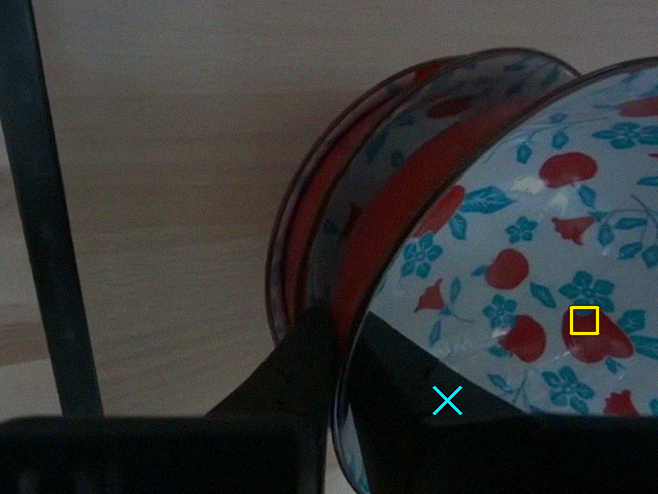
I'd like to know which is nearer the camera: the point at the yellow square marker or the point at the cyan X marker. point at the cyan X marker
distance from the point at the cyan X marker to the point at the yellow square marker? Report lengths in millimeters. 112
